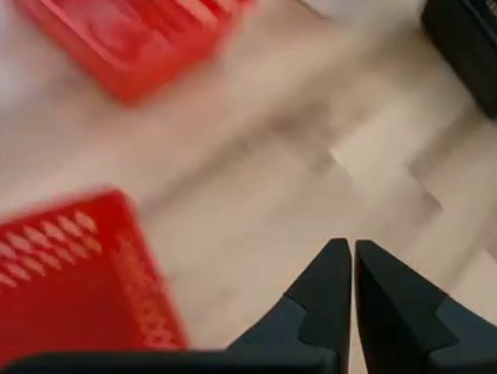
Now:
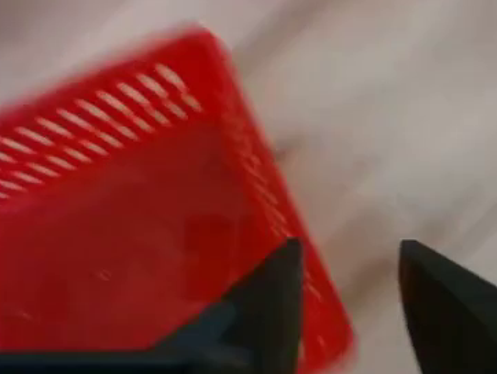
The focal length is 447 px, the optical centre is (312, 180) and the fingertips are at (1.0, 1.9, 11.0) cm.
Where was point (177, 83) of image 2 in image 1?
[90, 226]
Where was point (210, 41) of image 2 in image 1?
[121, 196]
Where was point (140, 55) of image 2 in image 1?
[65, 203]
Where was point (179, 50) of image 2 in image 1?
[96, 201]
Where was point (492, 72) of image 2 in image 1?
[309, 233]
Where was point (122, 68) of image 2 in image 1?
[51, 210]
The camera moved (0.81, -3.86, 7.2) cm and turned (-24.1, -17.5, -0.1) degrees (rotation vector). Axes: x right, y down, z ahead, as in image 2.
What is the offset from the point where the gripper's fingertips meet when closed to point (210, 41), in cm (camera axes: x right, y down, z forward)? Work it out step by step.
In image 1: (121, 196)
Lens distortion: small
Corrected for the turn = (121, 196) rotated by (24.1, 17.5, 0.1) degrees = (262, 4)
Parallax in x = 262 − 210 = 52 px
Pixels from centre = 262 − 312 = -50 px
Depth = (focal length × move right − pixels from centre × move ahead) ÷ parallax = (447 × 0.81 − (-50) × 7.2) ÷ 52 = (362.07 − (-360)) ÷ 52 = 722.07 ÷ 52 = 13.9 cm
Right of the camera = (x − centre x) × depth ÷ focal length = (210 − 312) × 13.9 ÷ 447 = -3.2 cm
Down from the camera = (y − centre y) × depth ÷ focal length = (41 − 180) × 13.9 ÷ 447 = -4.3 cm
Offset = (right, down, depth) − fingertips = (-3.2, -4.3, 13.9) − (1.0, 1.9, 11.0) = (-4.2, -6.2, 2.9) cm
Would the fingertips close on that exact spot? no
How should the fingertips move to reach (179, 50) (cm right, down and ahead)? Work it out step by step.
In image 1: (96, 201)
Lens distortion: small
Corrected for the turn = (96, 201) rotated by (24.1, 17.5, 0.1) degrees = (240, 10)
Parallax in x = 240 − 179 = 61 px
Pixels from centre = 240 − 312 = -72 px
Depth = (focal length × move right − pixels from centre × move ahead) ÷ parallax = (447 × 0.81 − (-72) × 7.2) ÷ 61 = (362.07 − (-518.4)) ÷ 61 = 880.47 ÷ 61 = 14.4 cm
Right of the camera = (x − centre x) × depth ÷ focal length = (179 − 312) × 14.4 ÷ 447 = -4.3 cm
Down from the camera = (y − centre y) × depth ÷ focal length = (50 − 180) × 14.4 ÷ 447 = -4.2 cm
Offset = (right, down, depth) − fingertips = (-4.3, -4.2, 14.4) − (1.0, 1.9, 11.0) = (-5.3, -6.1, 3.4) cm
Would the fingertips close on that exact spot? no
